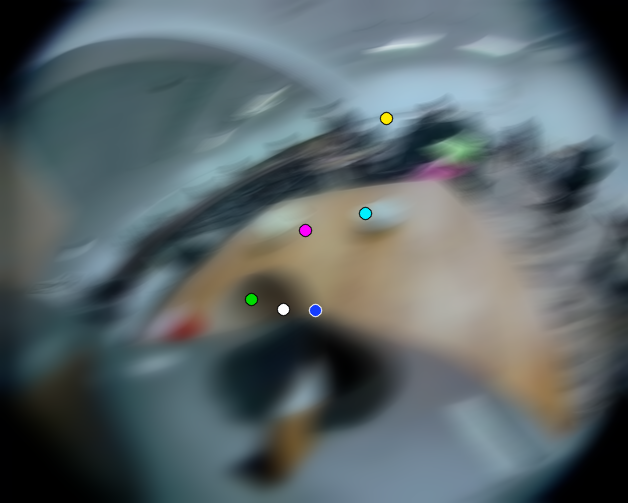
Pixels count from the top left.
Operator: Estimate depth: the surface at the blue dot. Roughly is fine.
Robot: Around 10 inches
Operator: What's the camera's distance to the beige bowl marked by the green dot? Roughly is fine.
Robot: Around 5 inches
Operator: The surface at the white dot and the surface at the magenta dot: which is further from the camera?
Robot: The surface at the magenta dot
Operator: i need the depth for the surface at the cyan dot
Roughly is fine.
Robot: Around 15 inches
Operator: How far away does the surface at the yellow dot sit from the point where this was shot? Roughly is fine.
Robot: Around 138 inches
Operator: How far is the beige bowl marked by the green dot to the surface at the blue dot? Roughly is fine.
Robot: Around 6 inches
